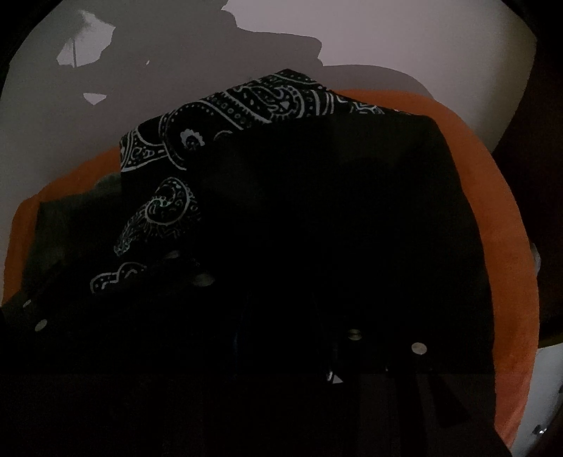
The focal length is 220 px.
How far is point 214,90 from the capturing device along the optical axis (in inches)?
13.84

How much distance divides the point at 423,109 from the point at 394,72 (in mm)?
143

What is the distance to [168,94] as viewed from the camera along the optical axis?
13.50 inches

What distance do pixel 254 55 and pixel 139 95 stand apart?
0.892 ft

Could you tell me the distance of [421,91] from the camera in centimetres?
32.2

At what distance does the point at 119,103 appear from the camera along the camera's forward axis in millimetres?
328

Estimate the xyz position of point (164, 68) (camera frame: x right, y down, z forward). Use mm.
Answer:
(-235, -345, 289)

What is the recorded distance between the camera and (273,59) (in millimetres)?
304

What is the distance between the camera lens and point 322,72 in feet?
1.071

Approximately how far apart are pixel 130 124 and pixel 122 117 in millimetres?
32

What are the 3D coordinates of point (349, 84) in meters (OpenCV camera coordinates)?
(0.141, -0.315, 0.345)

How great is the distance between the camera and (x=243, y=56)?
29.5cm

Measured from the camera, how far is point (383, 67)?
0.297 m

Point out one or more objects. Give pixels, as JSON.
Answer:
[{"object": "orange cloth", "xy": [500, 246]}, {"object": "paisley cloth", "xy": [246, 105]}]

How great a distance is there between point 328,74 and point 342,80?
1.26 inches
